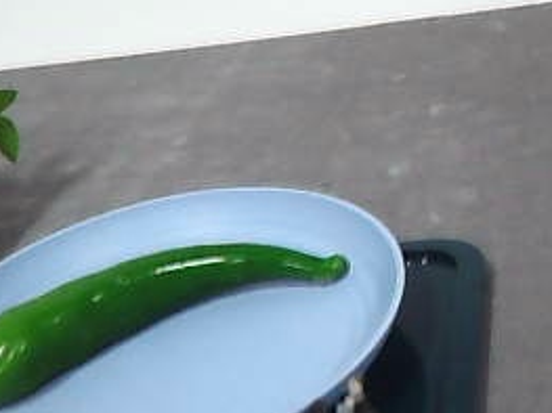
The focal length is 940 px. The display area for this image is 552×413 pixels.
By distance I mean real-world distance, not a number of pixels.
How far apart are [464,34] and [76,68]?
1.046ft

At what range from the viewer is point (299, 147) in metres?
0.557

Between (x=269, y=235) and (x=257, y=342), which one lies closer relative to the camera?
(x=257, y=342)

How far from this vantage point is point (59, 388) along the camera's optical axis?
0.381m

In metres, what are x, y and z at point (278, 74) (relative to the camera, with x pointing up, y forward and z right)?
(0.094, 0.679, 0.002)

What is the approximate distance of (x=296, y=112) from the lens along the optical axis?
609 millimetres

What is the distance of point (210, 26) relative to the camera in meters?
0.761

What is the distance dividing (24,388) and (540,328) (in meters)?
0.201

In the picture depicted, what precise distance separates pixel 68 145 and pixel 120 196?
10.7 cm

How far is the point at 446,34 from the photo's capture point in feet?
2.242

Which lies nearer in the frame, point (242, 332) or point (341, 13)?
point (242, 332)

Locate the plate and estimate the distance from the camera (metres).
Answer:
(261, 395), 0.350 metres

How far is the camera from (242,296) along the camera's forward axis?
41.2 centimetres

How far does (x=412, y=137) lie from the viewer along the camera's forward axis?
539 millimetres

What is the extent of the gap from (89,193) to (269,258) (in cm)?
18.8

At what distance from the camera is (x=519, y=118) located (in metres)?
0.529

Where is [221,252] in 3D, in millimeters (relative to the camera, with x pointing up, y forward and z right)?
(-20, 409, -23)

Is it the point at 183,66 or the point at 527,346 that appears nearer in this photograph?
the point at 527,346
